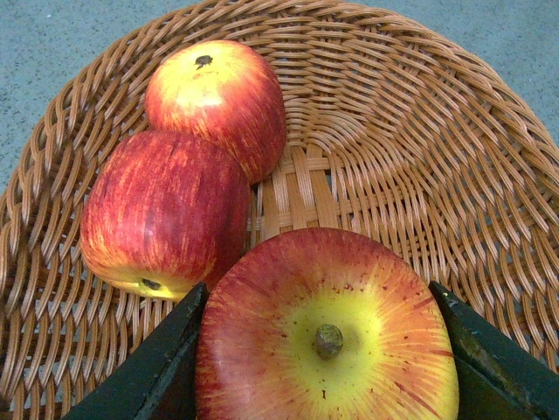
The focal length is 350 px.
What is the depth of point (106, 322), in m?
0.154
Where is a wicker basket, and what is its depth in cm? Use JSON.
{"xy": [414, 152], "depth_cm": 21.4}
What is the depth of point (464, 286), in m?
0.176
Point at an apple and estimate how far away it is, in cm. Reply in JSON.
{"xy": [323, 327], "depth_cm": 7.7}
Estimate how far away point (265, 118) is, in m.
0.162
